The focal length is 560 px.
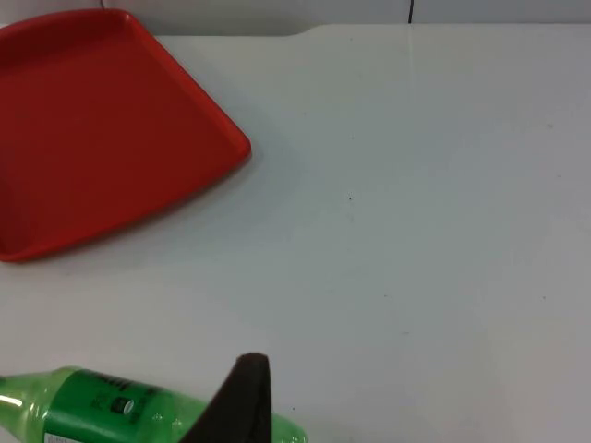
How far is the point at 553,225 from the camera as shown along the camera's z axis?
1.627 ft

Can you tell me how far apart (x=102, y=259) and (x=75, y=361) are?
0.097 meters

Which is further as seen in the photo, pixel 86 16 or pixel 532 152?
pixel 86 16

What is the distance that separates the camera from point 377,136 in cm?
58.4

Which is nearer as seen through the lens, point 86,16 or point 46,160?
point 46,160

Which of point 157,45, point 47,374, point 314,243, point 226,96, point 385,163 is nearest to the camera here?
point 47,374

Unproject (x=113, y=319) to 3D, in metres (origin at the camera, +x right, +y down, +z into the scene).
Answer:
(-0.145, 0.066, 0.454)

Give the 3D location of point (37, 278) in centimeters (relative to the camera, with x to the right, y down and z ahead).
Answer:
(-21.9, 3.5, 48.5)

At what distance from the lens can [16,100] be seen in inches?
25.57

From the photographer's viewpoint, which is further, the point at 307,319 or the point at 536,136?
the point at 536,136

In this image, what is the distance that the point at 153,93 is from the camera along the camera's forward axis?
2.122ft

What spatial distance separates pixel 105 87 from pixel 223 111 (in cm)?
15.9

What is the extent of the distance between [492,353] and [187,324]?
23.4 cm

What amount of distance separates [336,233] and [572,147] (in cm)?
25.8

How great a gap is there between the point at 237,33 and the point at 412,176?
1.152 feet

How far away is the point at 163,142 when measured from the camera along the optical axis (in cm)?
59.0

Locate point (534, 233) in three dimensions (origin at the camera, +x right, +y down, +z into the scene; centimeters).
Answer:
(20.7, -0.3, 49.1)

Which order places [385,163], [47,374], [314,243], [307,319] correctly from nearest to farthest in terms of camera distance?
[47,374] < [307,319] < [314,243] < [385,163]

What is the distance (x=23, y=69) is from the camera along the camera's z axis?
68.9 centimetres

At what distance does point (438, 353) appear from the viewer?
1.384ft

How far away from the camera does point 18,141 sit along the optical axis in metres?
0.602

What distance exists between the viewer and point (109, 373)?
0.423 m

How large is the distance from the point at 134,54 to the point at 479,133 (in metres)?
0.422
